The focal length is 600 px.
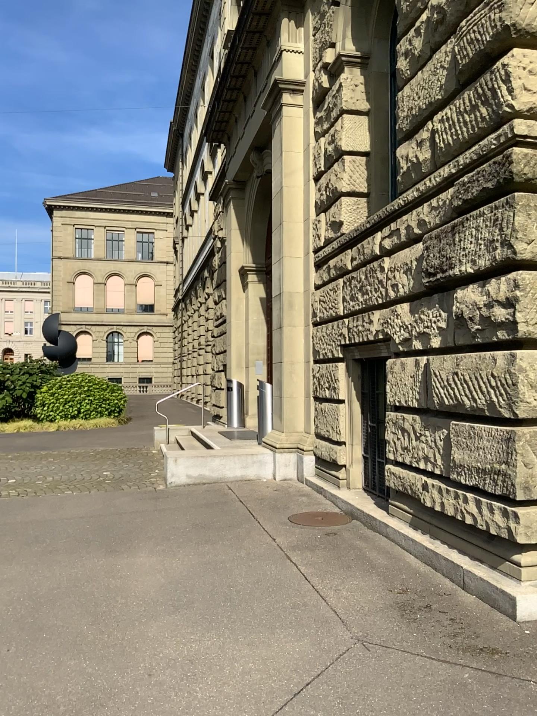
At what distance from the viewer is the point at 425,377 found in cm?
491

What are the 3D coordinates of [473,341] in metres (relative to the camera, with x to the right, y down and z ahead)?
(1.48, -0.06, 4.30)

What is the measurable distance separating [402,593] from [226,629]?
124cm

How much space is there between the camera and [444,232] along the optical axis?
4.68 metres

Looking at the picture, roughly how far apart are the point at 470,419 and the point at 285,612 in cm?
183

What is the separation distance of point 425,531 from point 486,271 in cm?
216

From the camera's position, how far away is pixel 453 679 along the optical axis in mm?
2975

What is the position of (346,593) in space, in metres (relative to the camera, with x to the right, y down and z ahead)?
(0.53, 1.62, 4.00)

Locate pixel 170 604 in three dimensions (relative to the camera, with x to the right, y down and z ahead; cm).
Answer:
(-62, 162, 381)

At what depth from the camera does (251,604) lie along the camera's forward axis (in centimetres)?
384

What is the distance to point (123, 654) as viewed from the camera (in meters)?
3.20

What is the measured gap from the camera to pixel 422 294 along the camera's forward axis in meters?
5.00

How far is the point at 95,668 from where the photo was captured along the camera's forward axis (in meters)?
3.05

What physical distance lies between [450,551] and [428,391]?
1.23 m

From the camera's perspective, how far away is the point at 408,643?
335 centimetres

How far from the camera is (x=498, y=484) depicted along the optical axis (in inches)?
156
